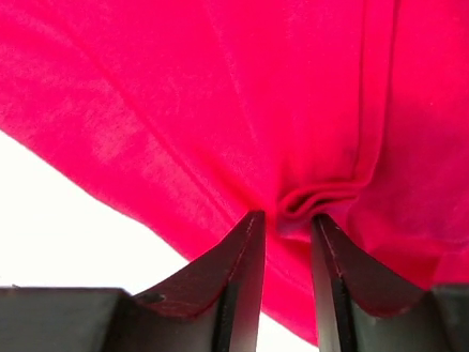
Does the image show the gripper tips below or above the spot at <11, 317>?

above

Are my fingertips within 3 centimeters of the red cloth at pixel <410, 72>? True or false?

false

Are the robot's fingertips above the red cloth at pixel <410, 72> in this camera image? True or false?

false

